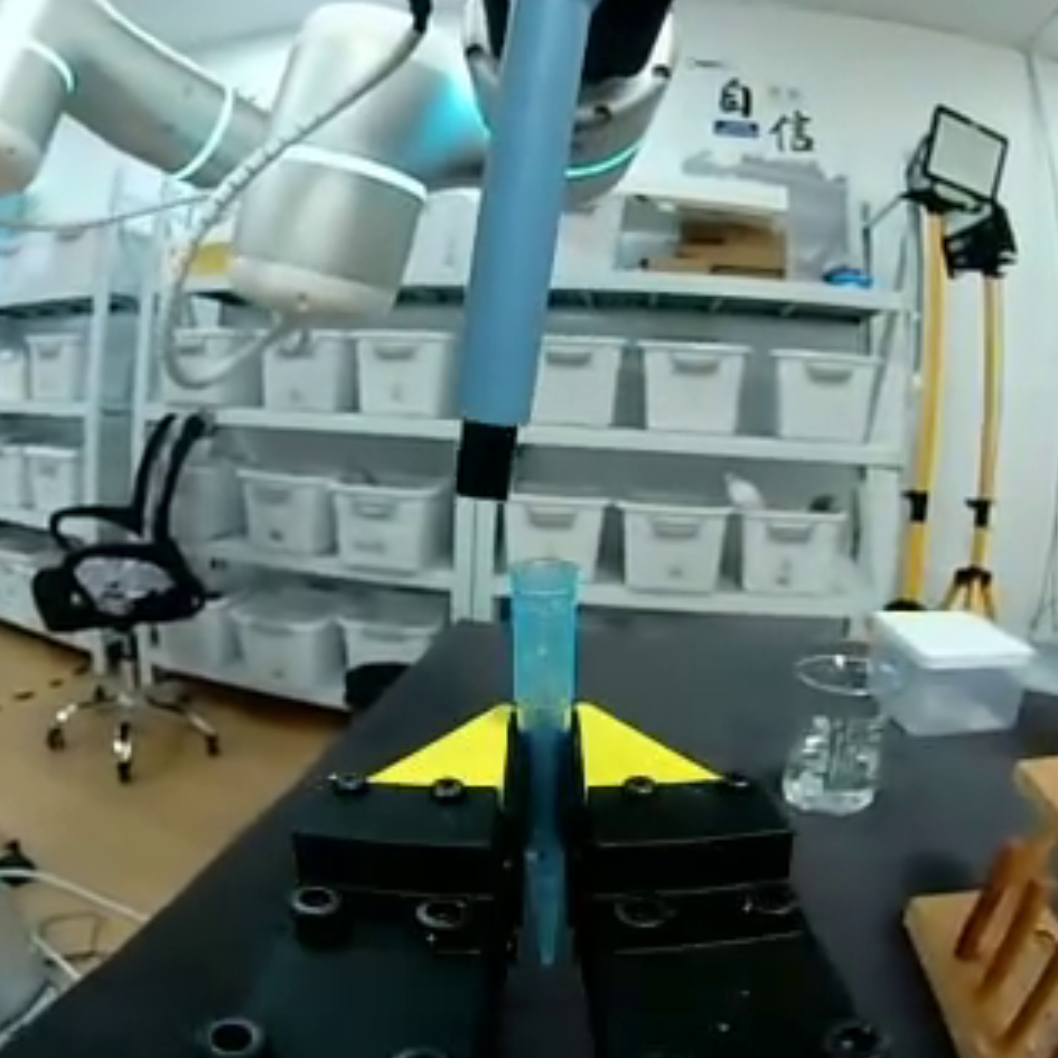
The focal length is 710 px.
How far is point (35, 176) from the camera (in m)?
0.405
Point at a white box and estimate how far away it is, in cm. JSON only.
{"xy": [693, 377], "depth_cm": 180.5}
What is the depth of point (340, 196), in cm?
33.4
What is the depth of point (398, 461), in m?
2.307
